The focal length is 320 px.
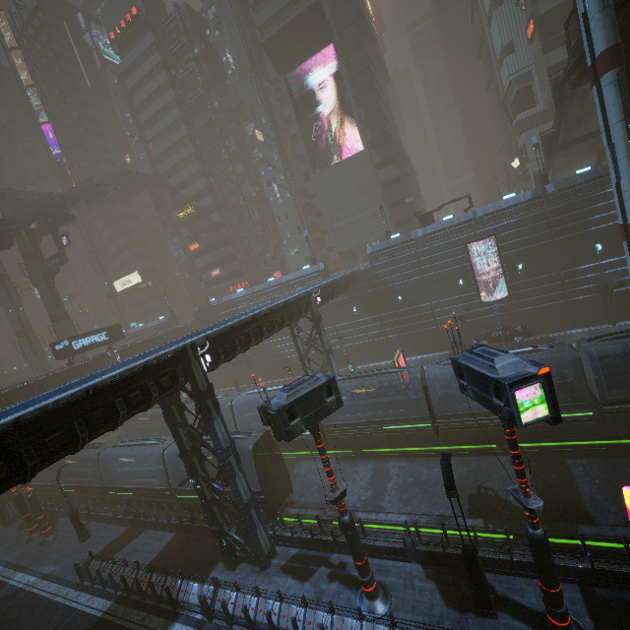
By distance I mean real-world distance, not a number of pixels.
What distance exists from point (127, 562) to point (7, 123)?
108412 millimetres

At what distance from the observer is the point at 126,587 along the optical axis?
54.8ft

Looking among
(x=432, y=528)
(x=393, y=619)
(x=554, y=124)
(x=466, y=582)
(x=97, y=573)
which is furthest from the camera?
(x=554, y=124)

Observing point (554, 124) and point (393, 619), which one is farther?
point (554, 124)

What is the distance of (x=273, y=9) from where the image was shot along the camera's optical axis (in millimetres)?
41750

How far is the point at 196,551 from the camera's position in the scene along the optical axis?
18438 mm

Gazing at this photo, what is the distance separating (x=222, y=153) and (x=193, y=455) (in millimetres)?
53485

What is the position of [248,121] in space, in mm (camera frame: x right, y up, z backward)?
(-10916, 31778, -51750)

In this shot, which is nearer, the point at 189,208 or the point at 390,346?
the point at 390,346

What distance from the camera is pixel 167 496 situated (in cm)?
2264

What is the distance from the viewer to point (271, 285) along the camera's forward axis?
143ft

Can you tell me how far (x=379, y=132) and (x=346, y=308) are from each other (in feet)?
88.5

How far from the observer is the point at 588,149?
105 ft

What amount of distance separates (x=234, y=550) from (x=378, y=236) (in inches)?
1600

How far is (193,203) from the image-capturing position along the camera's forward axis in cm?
5631

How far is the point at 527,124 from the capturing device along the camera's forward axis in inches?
1829

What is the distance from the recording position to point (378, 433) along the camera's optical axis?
72.7 ft

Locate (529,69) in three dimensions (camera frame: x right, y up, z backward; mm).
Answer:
(28398, 32576, -41781)

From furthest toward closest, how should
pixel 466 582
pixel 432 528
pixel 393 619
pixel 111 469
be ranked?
pixel 111 469
pixel 432 528
pixel 466 582
pixel 393 619

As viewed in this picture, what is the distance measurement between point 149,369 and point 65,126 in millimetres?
79353

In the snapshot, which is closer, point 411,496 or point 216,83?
point 411,496

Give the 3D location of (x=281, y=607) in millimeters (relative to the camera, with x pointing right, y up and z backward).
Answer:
(-1391, -11999, -12906)

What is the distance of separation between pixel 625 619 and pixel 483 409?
32.5ft
